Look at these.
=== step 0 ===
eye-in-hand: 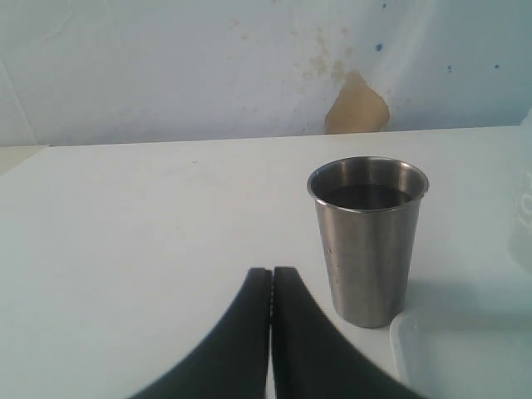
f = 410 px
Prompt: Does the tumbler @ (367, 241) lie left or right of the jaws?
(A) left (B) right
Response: B

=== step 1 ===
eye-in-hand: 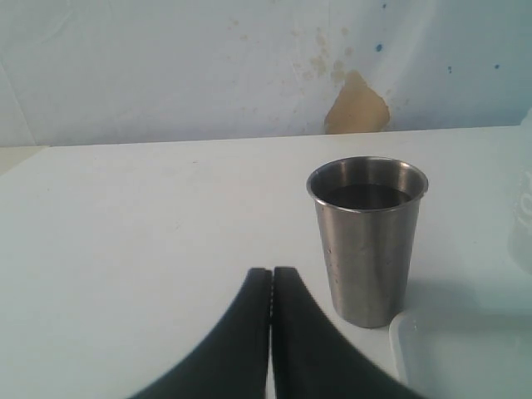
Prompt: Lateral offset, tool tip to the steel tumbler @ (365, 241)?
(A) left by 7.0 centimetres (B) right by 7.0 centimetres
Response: B

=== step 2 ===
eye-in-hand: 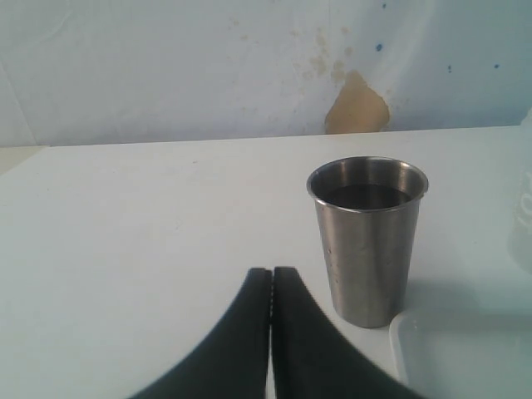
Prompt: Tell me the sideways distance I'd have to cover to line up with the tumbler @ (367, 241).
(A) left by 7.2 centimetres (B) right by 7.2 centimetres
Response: B

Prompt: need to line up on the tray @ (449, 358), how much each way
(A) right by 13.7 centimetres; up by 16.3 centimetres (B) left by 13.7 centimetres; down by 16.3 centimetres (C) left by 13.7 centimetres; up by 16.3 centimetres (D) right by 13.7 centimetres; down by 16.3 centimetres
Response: D

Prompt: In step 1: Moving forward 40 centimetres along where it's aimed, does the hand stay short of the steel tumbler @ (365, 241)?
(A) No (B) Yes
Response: A

